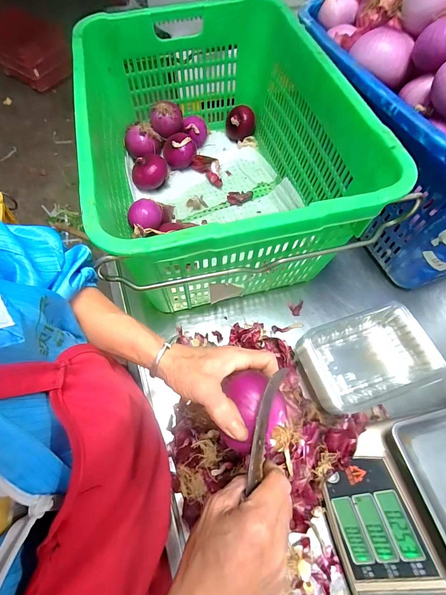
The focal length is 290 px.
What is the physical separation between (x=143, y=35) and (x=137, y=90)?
112 millimetres

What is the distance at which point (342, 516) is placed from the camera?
444 mm

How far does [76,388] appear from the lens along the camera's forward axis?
0.23 m

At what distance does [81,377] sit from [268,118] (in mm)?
718

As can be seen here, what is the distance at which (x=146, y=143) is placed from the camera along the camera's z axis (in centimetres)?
68.2

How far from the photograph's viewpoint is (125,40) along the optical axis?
1.759ft

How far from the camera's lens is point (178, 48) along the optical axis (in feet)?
1.93

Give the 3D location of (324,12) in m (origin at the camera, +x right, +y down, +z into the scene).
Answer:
(0.191, -0.539, 0.521)

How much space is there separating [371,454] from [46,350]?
1.466ft

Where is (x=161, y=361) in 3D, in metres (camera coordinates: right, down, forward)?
(-0.064, 0.064, 0.296)

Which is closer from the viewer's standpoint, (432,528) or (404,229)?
(432,528)

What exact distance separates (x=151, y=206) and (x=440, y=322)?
0.63 metres

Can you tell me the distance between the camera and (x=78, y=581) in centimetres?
19.5

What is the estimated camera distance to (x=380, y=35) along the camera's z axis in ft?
1.46

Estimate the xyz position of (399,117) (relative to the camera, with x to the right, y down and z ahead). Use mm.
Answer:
(255, -261, 418)

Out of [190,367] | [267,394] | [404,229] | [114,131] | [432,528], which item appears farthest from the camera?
[114,131]

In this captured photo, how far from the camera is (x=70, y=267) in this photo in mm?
307

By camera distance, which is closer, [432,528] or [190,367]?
[190,367]

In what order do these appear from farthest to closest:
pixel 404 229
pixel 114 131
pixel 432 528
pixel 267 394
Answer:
pixel 114 131, pixel 404 229, pixel 432 528, pixel 267 394

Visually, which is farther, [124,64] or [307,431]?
[124,64]

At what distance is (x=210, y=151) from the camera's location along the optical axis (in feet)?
2.41

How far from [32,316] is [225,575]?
23.4cm

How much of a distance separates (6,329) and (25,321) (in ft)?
0.08
